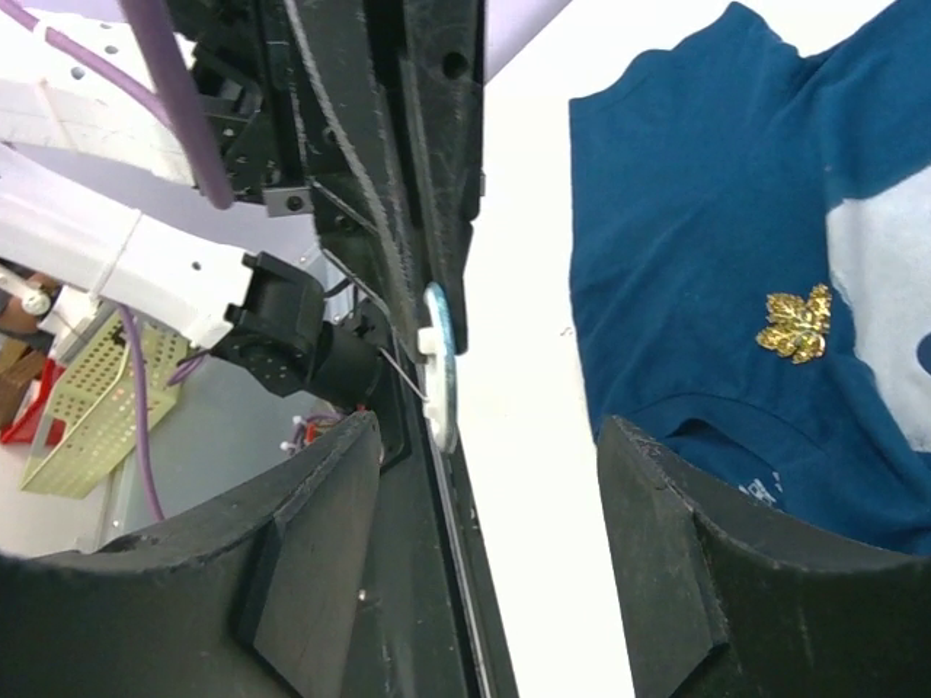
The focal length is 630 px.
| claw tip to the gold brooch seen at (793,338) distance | 0.235 m |
